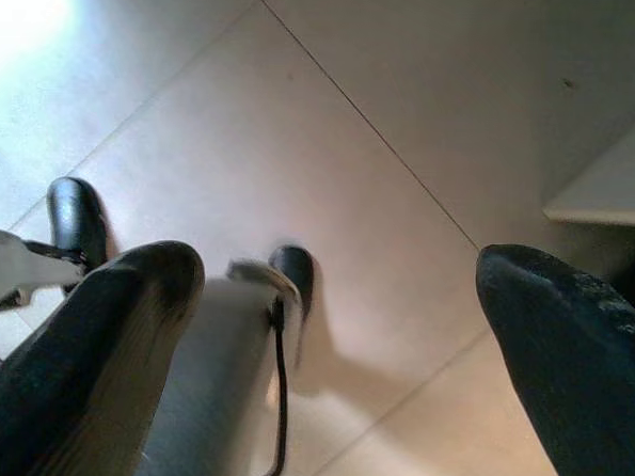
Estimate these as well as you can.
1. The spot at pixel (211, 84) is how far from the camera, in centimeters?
Around 60.7 centimeters.
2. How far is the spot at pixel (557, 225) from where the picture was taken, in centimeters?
Around 60.6 centimeters.
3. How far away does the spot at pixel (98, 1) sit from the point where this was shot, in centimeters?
Around 60.3 centimeters.
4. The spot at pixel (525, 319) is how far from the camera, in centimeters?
Around 7.9 centimeters.
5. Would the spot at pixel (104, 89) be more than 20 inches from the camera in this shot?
Yes.
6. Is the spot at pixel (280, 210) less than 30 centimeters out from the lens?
No.
